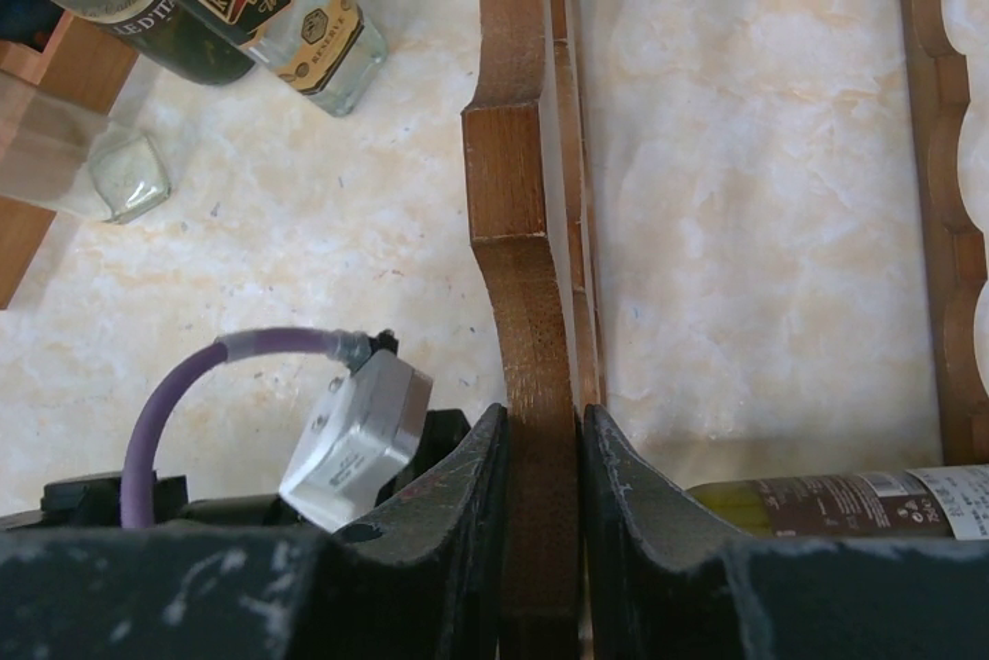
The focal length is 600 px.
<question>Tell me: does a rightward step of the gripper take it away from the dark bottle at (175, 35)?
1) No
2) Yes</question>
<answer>2)</answer>
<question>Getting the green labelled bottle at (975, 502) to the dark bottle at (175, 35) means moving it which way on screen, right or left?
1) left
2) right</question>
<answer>1)</answer>
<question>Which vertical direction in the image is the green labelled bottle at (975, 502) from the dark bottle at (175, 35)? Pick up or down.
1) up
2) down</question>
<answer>2)</answer>
